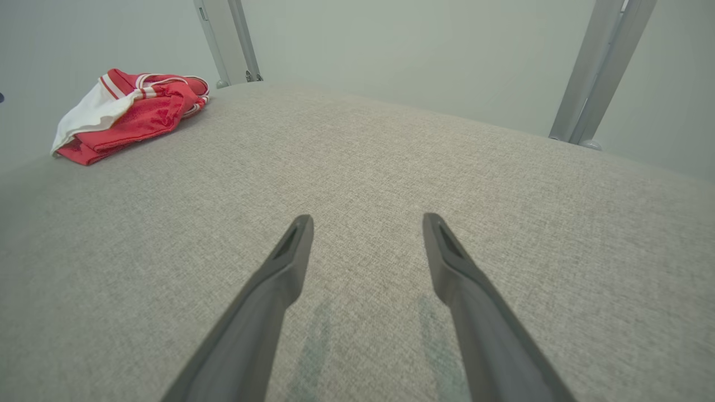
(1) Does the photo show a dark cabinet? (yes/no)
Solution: No
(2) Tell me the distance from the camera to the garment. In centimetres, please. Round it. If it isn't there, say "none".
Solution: Its depth is about 30 cm.
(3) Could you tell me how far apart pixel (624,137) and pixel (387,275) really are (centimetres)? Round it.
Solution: The distance is about 56 cm.
